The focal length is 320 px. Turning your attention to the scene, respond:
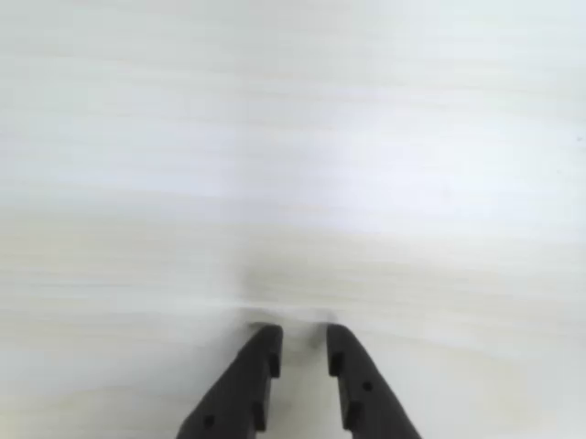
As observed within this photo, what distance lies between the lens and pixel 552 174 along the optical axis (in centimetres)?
12.7

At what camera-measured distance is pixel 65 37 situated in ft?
0.41

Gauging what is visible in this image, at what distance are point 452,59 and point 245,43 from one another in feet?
0.27

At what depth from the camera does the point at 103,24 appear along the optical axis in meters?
0.13

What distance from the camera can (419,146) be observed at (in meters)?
0.13

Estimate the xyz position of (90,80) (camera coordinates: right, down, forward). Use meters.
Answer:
(-0.071, -0.064, 0.127)

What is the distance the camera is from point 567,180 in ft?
0.42

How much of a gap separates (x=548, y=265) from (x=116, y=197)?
0.578ft

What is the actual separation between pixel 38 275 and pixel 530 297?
200mm

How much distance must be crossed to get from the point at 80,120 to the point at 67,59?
0.02 meters

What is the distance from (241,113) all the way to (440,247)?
96mm

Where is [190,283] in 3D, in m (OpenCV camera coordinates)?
(-0.031, 0.017, 0.129)

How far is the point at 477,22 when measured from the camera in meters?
0.13

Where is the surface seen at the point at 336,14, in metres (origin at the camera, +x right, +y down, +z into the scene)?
(0.027, -0.089, 0.126)

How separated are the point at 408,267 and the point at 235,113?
0.09 metres

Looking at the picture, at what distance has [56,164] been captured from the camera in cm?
12.8

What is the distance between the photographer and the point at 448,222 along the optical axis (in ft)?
0.42

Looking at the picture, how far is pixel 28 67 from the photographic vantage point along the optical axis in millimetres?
127
